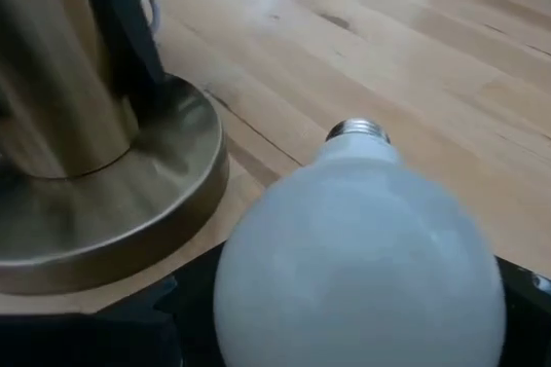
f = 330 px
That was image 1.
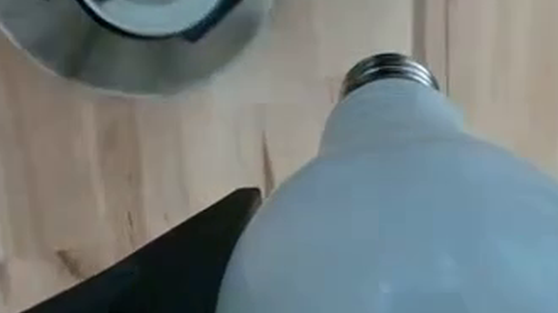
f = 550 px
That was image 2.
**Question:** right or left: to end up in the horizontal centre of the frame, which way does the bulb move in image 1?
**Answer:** Left.

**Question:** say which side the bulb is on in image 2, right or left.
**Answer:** Right.

